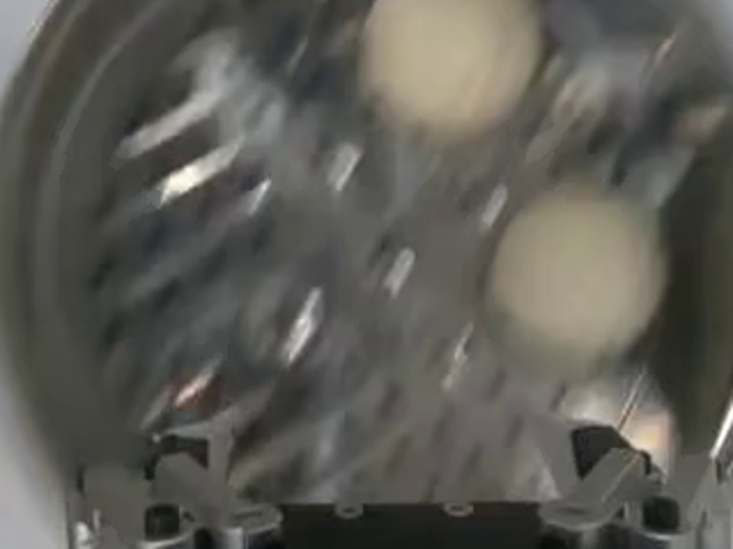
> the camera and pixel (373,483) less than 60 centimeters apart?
yes
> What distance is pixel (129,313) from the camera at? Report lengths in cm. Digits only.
32.2
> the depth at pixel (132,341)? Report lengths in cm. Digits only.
32.2
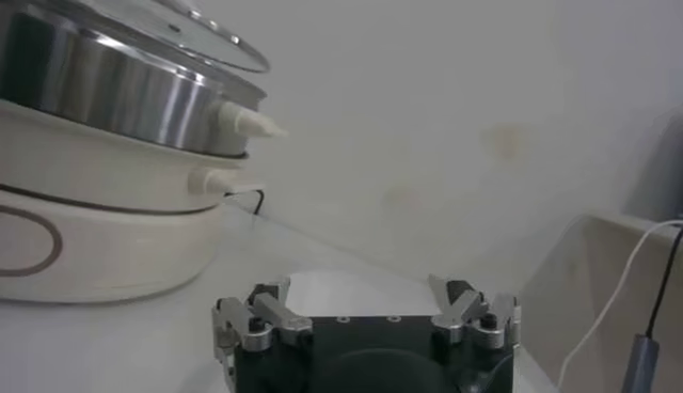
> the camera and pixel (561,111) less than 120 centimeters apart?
yes
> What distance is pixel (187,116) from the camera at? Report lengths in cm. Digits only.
27.7
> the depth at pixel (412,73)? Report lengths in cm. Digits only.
68.9
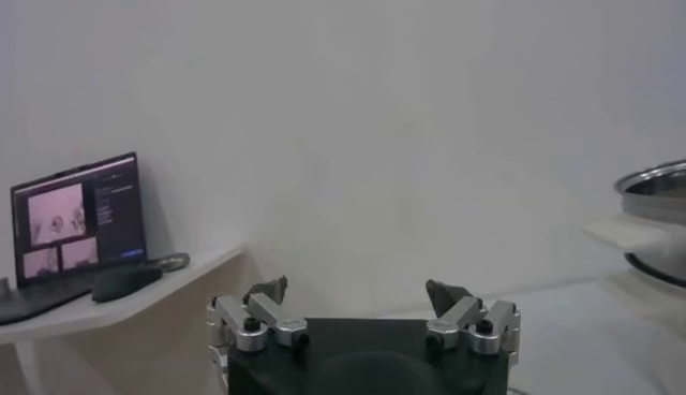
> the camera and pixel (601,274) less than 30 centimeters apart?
no
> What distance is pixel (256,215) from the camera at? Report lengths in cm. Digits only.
77.0
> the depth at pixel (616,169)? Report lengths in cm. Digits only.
62.2
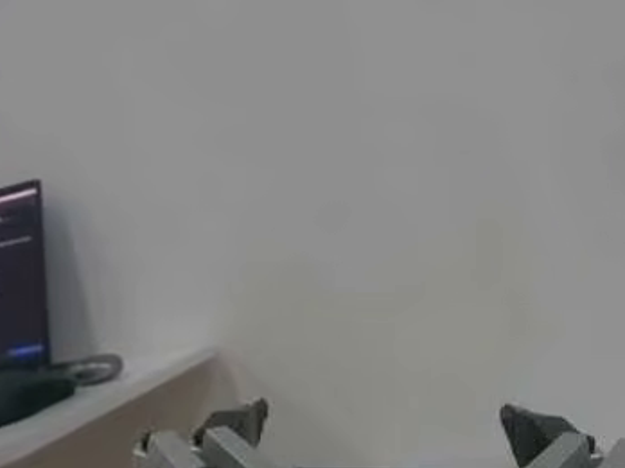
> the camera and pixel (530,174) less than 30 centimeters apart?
no
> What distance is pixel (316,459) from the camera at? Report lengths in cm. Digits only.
73.6
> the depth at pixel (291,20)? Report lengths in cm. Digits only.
72.9
